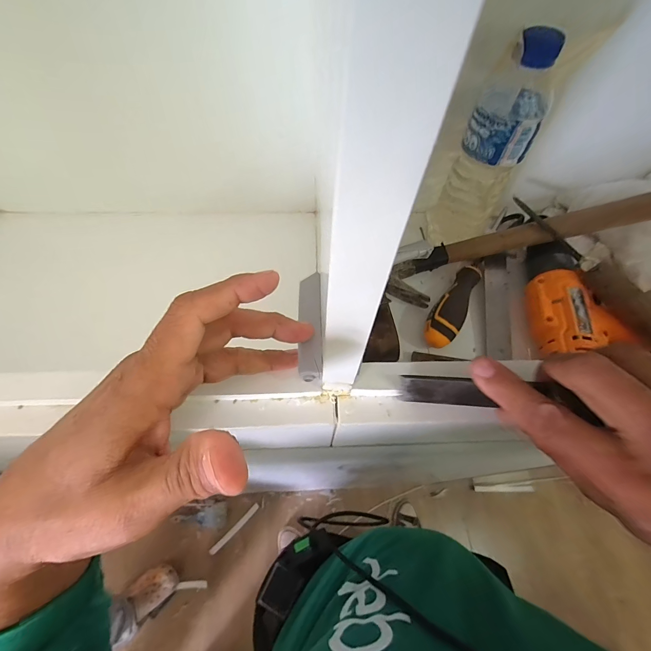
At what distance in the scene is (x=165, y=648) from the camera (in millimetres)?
1094

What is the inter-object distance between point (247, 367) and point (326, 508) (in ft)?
4.45

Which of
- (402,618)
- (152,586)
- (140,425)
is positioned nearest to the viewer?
(140,425)

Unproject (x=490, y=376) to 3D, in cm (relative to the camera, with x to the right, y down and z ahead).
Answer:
(10.0, 3.1, 19.6)

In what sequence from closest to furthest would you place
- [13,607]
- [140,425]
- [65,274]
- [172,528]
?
[140,425]
[13,607]
[65,274]
[172,528]

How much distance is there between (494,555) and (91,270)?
1578mm

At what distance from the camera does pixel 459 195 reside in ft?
1.12

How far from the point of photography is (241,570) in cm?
122.6

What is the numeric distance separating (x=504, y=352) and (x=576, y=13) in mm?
284

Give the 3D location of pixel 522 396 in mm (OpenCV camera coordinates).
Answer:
(112, 40, 183)

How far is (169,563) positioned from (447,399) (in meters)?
1.45

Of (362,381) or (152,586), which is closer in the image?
(362,381)

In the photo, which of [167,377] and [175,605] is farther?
[175,605]

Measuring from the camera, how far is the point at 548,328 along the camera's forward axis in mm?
314

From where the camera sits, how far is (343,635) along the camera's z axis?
24.7cm

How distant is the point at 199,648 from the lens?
110.1 cm

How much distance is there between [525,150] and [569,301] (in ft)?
0.49

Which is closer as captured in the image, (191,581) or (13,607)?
(13,607)

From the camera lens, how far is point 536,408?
0.18m

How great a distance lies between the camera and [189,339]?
0.15 metres

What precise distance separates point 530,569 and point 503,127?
5.002 ft

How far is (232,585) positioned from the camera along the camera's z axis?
1.20m

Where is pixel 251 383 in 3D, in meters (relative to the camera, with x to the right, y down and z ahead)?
(-0.052, 0.041, 0.226)
